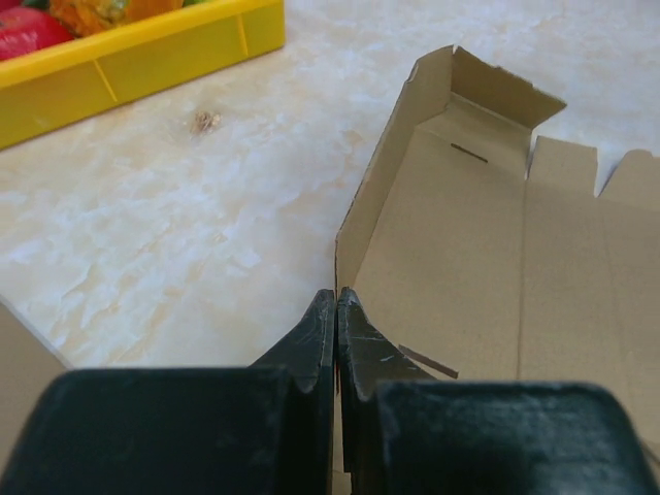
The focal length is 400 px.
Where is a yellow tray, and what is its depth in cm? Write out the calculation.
Position in the image: (54, 87)
Edge pixels: (124, 27), (148, 94)
Size in pixels = √((148 − 124)² + (94 − 27)²) = 71 px
Real size ≈ 5.8 cm
Distance = focal length × real size ÷ size in pixels = 400 × 5.8 ÷ 71 = 32.7 cm
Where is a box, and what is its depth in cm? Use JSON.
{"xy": [502, 275], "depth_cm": 23.1}
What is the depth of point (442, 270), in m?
0.229
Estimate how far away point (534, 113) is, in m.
0.292
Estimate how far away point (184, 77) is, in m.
0.364
